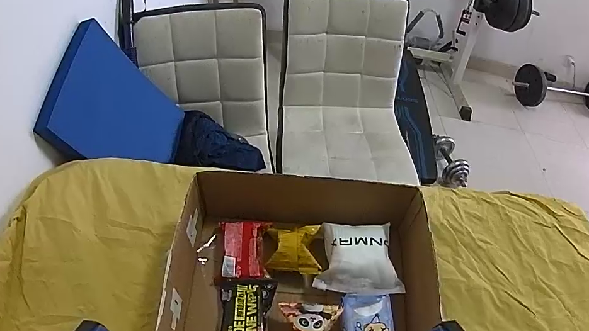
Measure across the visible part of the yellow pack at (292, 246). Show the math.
True size ≈ 5.9 cm
Edges: (292, 229), (293, 271)
Size in the image = sqrt((293 - 292)^2 + (271 - 229)^2) = 42 px
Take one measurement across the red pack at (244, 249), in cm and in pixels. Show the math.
True size ≈ 8.4 cm
Edges: (244, 221), (244, 278)
Size in the image = 278 - 221 = 57 px
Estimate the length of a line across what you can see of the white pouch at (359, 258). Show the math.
True size ≈ 9.7 cm
Edges: (358, 294), (360, 225)
Size in the image = sqrt((360 - 358)^2 + (294 - 225)^2) = 69 px
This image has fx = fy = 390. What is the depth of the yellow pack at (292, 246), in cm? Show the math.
Distance from the camera = focal length * true size / size in the image = 390 * 5.9 / 42 = 54.8 cm
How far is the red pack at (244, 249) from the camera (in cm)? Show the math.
Distance from the camera = focal length * true size / size in the image = 390 * 8.4 / 57 = 57.5 cm
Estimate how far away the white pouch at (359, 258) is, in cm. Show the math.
Distance from the camera = focal length * true size / size in the image = 390 * 9.7 / 69 = 54.8 cm
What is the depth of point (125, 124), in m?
0.837
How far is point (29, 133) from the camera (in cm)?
61.9
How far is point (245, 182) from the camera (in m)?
0.554
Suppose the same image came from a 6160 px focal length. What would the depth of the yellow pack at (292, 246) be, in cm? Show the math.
Distance from the camera = focal length * true size / size in the image = 6160 * 5.9 / 42 = 865.3 cm
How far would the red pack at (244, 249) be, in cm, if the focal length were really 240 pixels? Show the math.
Distance from the camera = focal length * true size / size in the image = 240 * 8.4 / 57 = 35.4 cm
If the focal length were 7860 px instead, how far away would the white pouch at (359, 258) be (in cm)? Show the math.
Distance from the camera = focal length * true size / size in the image = 7860 * 9.7 / 69 = 1105.0 cm
